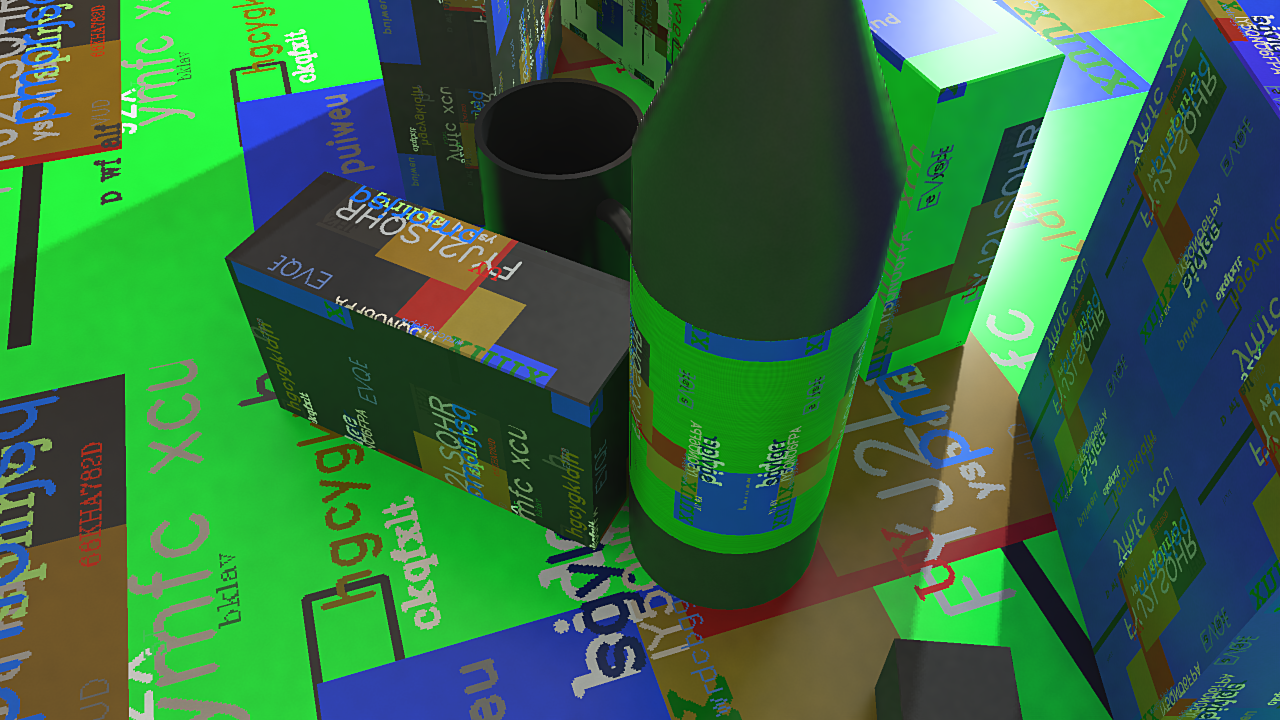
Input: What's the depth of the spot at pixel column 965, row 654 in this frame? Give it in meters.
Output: about 0.352 meters
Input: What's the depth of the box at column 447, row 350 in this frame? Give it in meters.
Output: about 0.373 meters
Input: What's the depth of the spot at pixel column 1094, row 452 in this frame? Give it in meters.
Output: about 0.396 meters
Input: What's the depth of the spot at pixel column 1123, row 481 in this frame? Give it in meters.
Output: about 0.372 meters
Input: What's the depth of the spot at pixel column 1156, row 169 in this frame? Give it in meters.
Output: about 0.352 meters
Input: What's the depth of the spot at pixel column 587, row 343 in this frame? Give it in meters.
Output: about 0.374 meters
